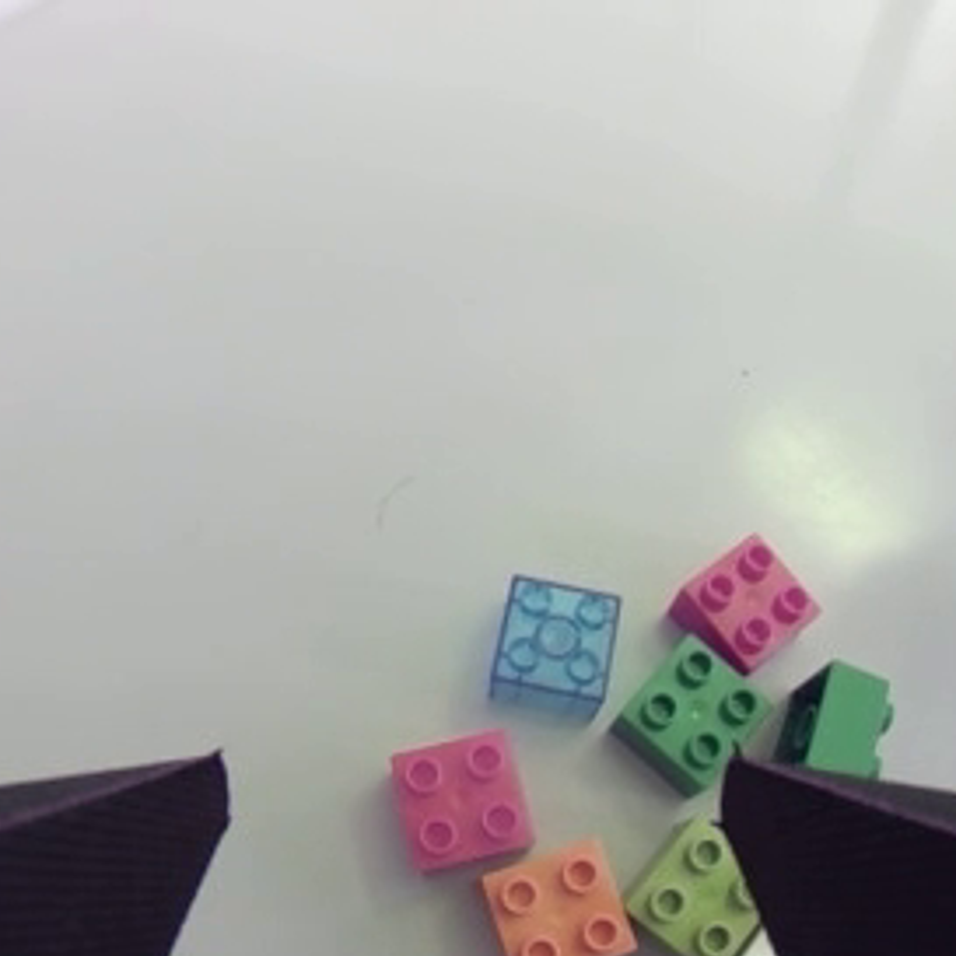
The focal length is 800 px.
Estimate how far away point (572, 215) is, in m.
0.306
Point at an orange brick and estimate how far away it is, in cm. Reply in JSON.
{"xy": [555, 898], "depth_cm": 18.4}
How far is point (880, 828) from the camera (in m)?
0.074
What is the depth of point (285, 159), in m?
0.327
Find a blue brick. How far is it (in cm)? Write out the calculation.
Pixel: (548, 670)
Endpoints: (541, 710), (569, 587)
Span in pixels = sqrt((569 - 541)^2 + (710 - 587)^2) = 126 px
Actual span: about 3.4 cm
Distance = focal length * actual span / span in pixels = 800 * 3.4 / 126 = 21.6 cm
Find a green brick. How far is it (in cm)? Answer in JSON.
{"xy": [695, 712], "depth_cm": 20.4}
